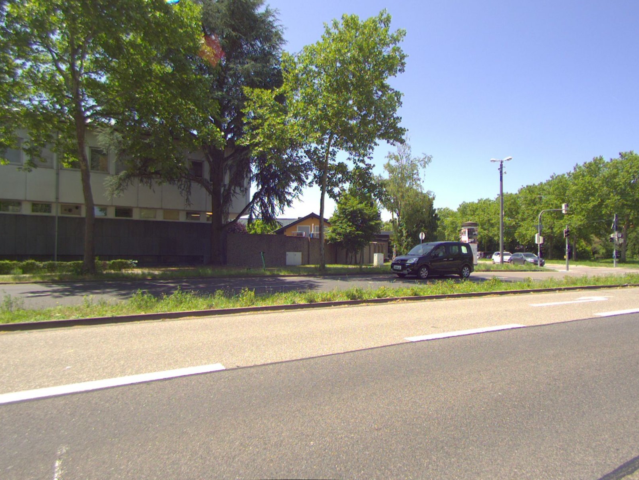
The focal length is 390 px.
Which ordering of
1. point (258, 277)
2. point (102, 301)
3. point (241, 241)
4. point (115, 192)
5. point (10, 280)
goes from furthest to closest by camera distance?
point (241, 241)
point (115, 192)
point (258, 277)
point (10, 280)
point (102, 301)

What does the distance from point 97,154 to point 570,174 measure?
228 ft

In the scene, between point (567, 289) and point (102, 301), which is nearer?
point (102, 301)

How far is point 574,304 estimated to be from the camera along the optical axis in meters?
10.5

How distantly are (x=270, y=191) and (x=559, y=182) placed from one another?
213 feet

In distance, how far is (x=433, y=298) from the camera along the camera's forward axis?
436 inches

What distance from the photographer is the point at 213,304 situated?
8.72 metres

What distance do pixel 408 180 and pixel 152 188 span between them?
28728mm

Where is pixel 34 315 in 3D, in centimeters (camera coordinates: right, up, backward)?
(-507, -129, -673)

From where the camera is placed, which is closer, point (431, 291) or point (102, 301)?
point (102, 301)

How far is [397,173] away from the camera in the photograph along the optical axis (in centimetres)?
4391

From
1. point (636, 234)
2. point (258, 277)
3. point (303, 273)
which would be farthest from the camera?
point (636, 234)

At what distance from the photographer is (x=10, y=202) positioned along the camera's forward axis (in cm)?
2496

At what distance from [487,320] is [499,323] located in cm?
31

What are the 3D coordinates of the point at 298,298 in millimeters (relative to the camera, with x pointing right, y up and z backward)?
(-535, -1385, -9683)

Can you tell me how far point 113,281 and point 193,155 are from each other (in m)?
15.1

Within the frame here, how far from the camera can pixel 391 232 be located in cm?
4452

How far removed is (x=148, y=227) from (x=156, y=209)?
1326 millimetres

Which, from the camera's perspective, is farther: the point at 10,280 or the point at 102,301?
the point at 10,280

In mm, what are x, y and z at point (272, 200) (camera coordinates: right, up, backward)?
(-3085, 2465, -25500)

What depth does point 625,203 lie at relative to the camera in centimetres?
5812

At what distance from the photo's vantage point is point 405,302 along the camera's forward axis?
10270 mm

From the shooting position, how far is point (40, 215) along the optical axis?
22.6 metres
